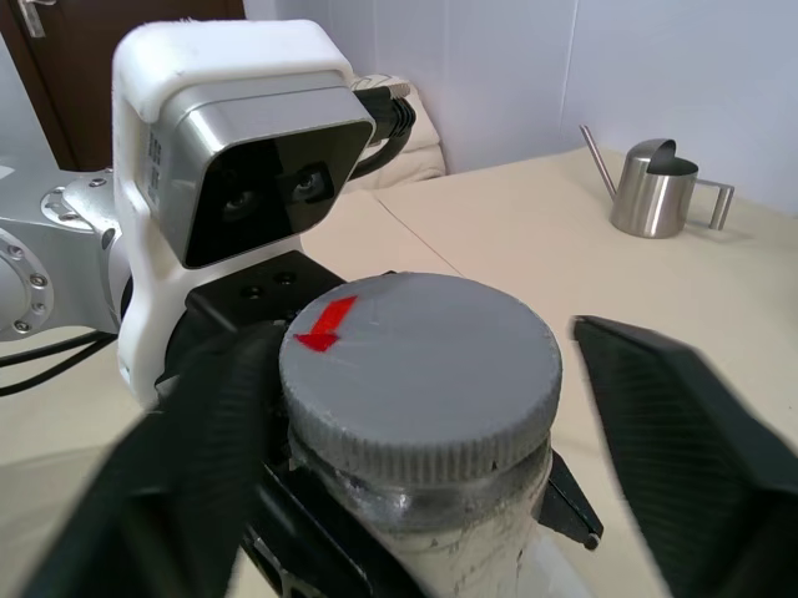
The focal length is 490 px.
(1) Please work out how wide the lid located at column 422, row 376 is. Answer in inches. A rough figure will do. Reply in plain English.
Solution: I'd say 2 in.
